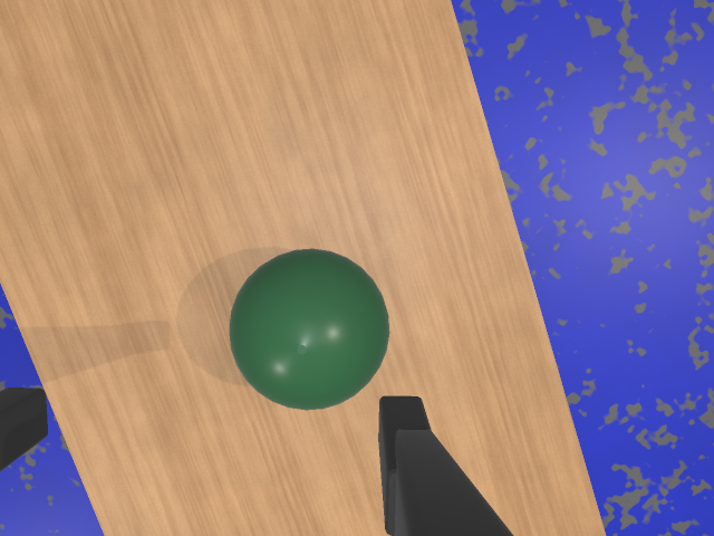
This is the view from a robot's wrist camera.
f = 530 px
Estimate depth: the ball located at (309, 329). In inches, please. The camera sees the ball located at (309, 329) at a depth of 7.5 inches.
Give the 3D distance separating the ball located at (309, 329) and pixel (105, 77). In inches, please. Straight-line distance, the ball located at (309, 329) to pixel (105, 77): 6.2 inches.
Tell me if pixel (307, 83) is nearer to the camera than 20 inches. yes
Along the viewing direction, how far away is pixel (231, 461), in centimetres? The z-distance from the camera to pixel (231, 461) is 26.7 centimetres.
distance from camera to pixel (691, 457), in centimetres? From the lens, pixel (691, 457) is about 26.9 centimetres away.
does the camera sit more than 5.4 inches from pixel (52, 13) yes
